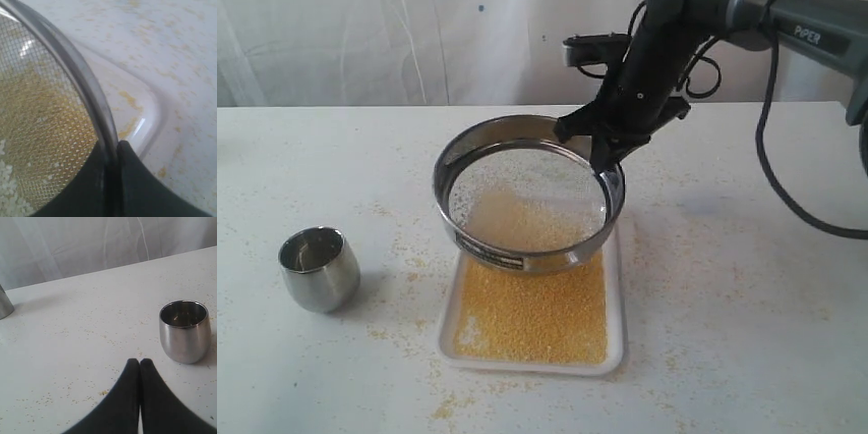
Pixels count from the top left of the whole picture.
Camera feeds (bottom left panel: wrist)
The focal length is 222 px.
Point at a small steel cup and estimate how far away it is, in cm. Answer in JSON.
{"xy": [184, 331], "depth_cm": 28.2}
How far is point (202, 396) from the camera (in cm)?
27.4
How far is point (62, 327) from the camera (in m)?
0.467
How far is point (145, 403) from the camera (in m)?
0.076
